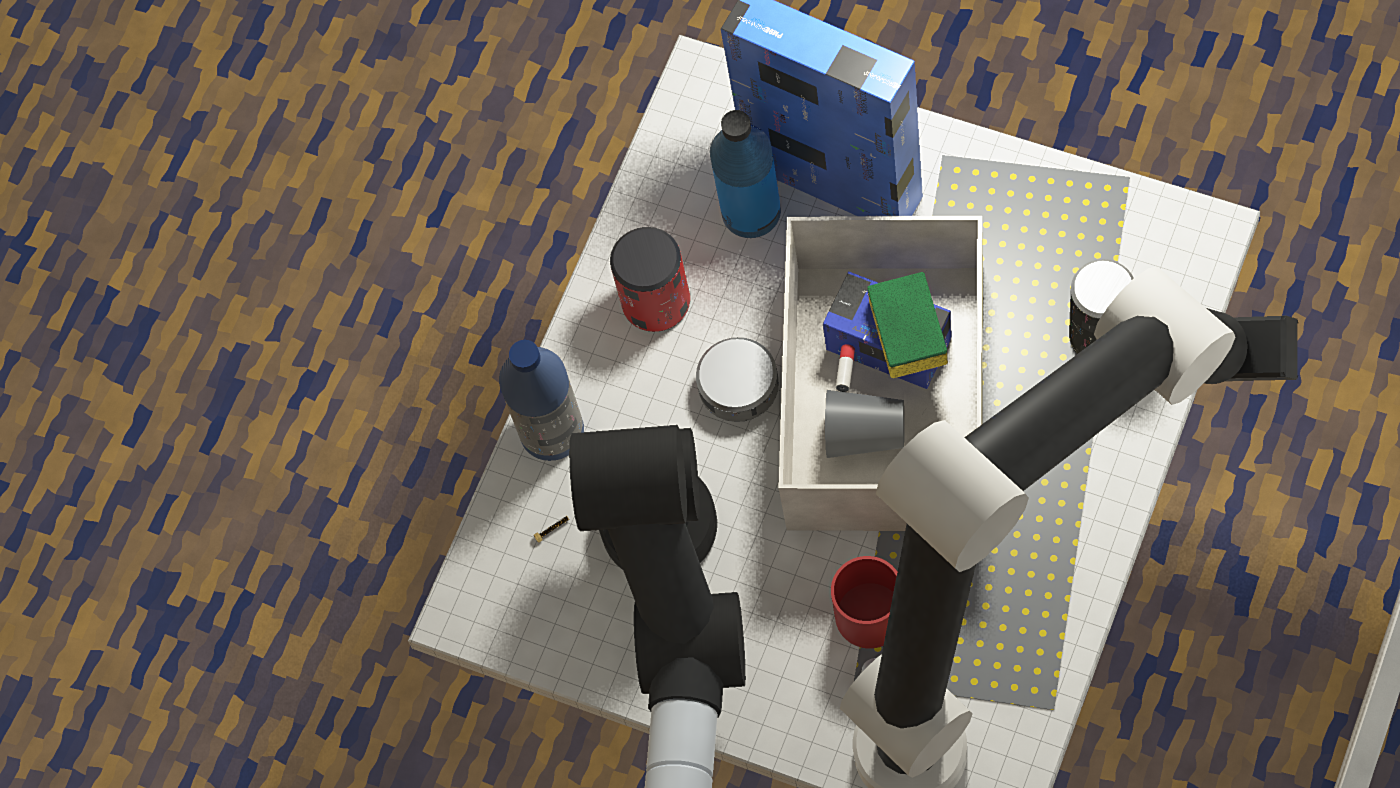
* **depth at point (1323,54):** 4.30 m.
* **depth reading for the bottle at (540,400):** 3.10 m.
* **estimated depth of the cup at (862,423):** 3.14 m.
